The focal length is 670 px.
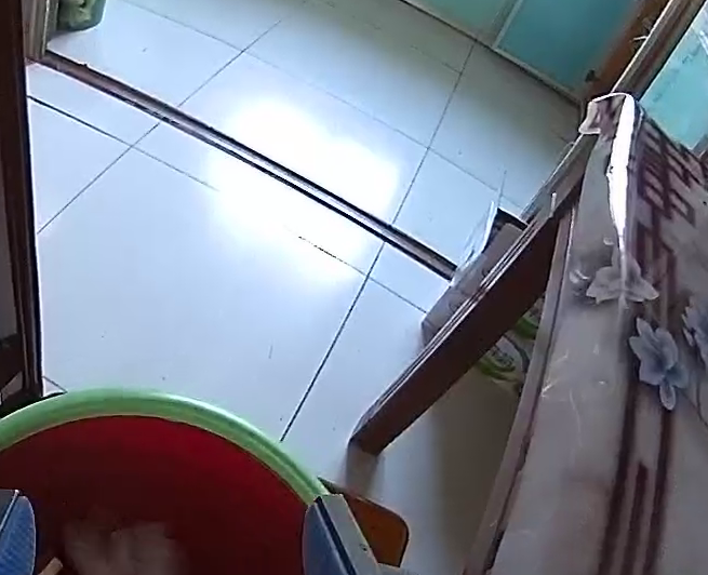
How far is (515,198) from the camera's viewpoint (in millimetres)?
1918

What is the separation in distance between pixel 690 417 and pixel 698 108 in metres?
0.973

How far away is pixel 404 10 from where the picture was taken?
2506mm

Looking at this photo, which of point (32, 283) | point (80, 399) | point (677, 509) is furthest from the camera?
point (32, 283)

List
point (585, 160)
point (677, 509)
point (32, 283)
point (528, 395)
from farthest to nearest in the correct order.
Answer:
point (585, 160) → point (32, 283) → point (528, 395) → point (677, 509)

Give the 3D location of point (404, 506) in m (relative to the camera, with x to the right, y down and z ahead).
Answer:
(0.104, 0.383, 1.148)

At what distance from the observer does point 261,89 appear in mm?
1763

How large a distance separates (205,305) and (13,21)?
37.05 inches

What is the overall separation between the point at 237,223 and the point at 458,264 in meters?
0.551

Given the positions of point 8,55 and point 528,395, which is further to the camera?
point 528,395

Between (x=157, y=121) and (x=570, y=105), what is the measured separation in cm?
174.2

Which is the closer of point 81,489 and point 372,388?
point 81,489

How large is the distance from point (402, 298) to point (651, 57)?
73.7 centimetres

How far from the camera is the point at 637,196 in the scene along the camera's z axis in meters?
0.543

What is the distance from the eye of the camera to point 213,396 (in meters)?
1.124

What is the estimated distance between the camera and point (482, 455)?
50.73 inches

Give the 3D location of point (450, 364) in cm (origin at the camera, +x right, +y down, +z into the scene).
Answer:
(14.6, 11.1, 98.6)

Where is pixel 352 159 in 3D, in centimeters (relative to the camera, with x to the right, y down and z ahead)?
(0.5, -32.9, 171.3)

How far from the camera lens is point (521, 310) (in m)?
0.876

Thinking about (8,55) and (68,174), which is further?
(68,174)

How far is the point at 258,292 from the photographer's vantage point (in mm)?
1310

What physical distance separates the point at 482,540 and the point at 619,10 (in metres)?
2.414

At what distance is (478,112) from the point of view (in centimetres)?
216.2
